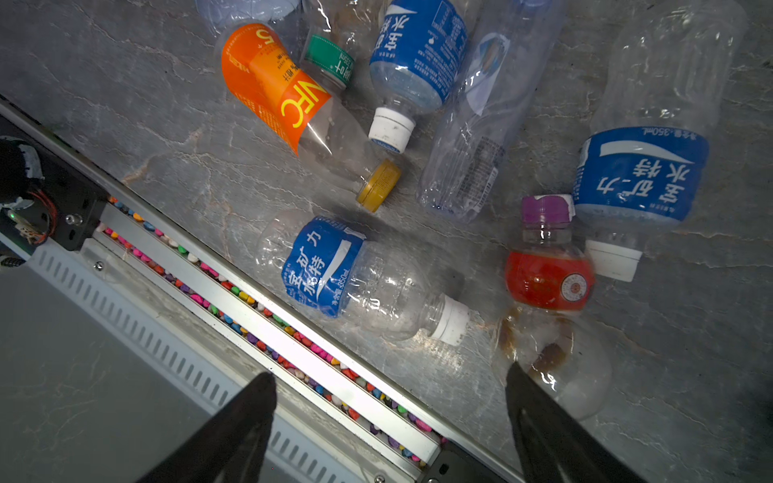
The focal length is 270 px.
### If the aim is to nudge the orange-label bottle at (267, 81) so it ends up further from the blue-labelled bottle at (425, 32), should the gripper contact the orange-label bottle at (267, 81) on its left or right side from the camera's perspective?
right

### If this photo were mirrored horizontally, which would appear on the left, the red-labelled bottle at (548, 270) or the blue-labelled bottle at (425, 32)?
the red-labelled bottle

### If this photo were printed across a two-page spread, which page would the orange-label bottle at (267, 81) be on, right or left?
left

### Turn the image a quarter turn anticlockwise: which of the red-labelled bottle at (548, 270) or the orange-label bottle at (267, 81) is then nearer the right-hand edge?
the red-labelled bottle

